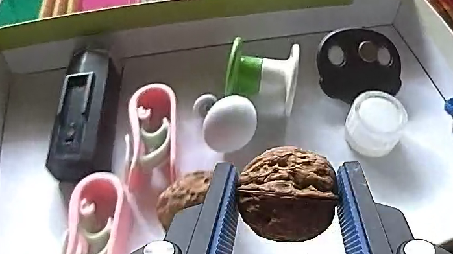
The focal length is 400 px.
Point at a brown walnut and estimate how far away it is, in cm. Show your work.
Pixel: (287, 193)
Endpoints: (237, 194), (337, 194)
Span in the image = 337 − 237 = 100 px
Physical span ≈ 2.8 cm
Distance from the camera = focal length × physical span ÷ span in the image = 400 × 2.8 ÷ 100 = 11.2 cm
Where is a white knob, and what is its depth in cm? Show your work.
Pixel: (229, 123)
Endpoints: (203, 133), (256, 115)
Span in the image = √((256 − 203)² + (133 − 115)²) = 56 px
Physical span ≈ 2.4 cm
Distance from the camera = focal length × physical span ÷ span in the image = 400 × 2.4 ÷ 56 = 17.1 cm
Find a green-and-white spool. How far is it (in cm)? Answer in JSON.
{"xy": [265, 76], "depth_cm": 17.8}
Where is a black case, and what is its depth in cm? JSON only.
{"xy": [83, 112], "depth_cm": 15.2}
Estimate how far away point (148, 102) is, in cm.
17.1
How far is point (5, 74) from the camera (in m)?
0.174
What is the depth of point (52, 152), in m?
0.141
